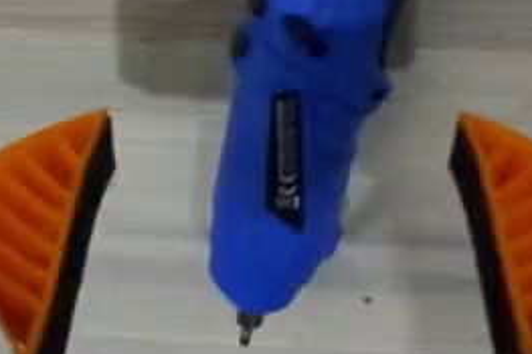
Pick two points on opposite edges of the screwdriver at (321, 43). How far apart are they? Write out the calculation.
Actual span ≈ 5.0 cm
Endpoints: (241, 25), (387, 58)
Span in the image = √((387 − 241)² + (58 − 25)²) = 150 px
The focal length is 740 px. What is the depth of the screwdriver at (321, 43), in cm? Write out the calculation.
Depth = focal length × actual span / span in the image = 740 × 5.0 / 150 = 24.7 cm
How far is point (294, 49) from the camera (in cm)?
24.0
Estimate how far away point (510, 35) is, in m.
0.276
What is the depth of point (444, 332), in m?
0.332
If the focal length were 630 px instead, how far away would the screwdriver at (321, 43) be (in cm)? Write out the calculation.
Depth = focal length × actual span / span in the image = 630 × 5.0 / 150 = 21.0 cm
